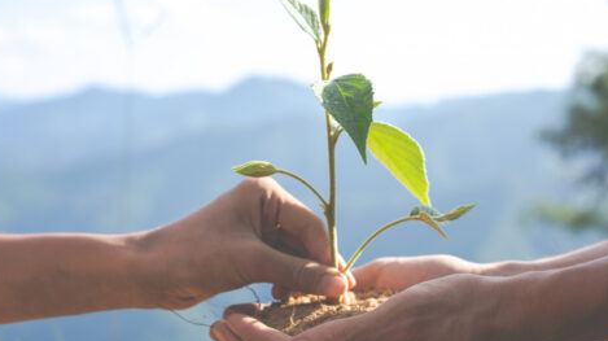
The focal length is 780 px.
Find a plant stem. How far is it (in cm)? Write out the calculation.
Location: (332, 157)
Edges: (327, 30), (335, 266)
Span in pixels = sqrt((335 - 327)^2 + (266 - 30)^2) = 236 px
Physical span ≈ 15.2 cm
Distance from the camera = focal length * physical span / span in pixels = 780 * 15.2 / 236 = 50.2 cm
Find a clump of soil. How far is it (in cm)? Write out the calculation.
Location: (318, 310)
Edges: (258, 319), (392, 294)
Span in pixels = sqrt((392 - 258)^2 + (319 - 294)^2) = 136 px
Physical span ≈ 9.0 cm
Distance from the camera = focal length * physical span / span in pixels = 780 * 9.0 / 136 = 51.6 cm
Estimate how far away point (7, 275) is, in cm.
56.4
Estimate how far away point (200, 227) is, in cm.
53.7
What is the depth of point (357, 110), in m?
0.415
